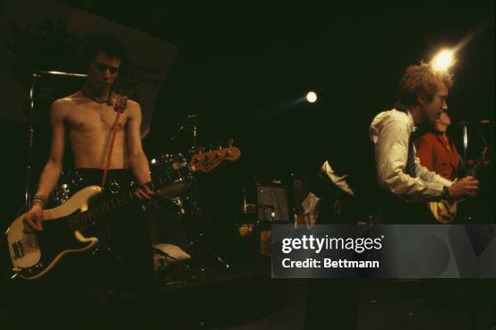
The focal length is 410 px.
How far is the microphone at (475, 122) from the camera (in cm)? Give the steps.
Edges: (457, 122), (492, 121)
True span across the line of sight: about 21.3 cm
Apparent span = sqrt((492 - 457)^2 + (122 - 121)^2) = 35 px
Depth = focal length * true span / apparent span = 410 * 21.3 / 35 = 249.5 cm
